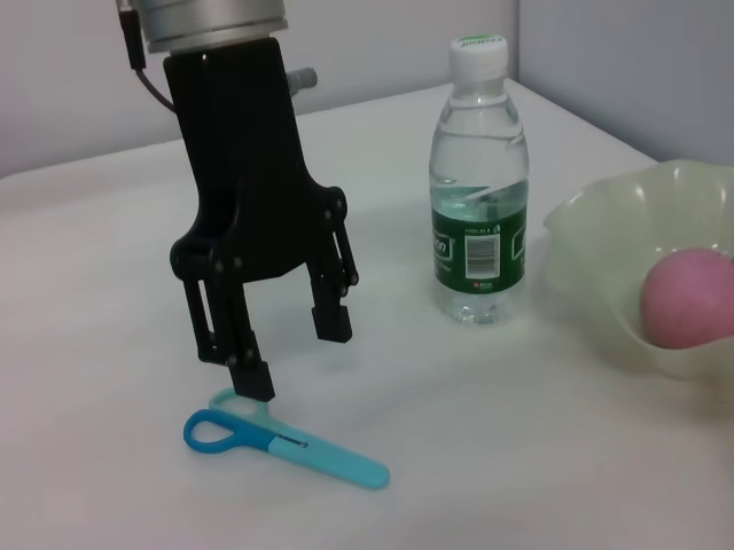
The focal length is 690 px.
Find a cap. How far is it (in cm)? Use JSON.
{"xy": [479, 57], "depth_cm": 37.4}
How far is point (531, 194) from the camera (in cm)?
60.9
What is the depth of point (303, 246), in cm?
33.7
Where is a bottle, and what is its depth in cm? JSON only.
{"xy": [477, 171], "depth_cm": 40.3}
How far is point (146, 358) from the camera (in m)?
0.463
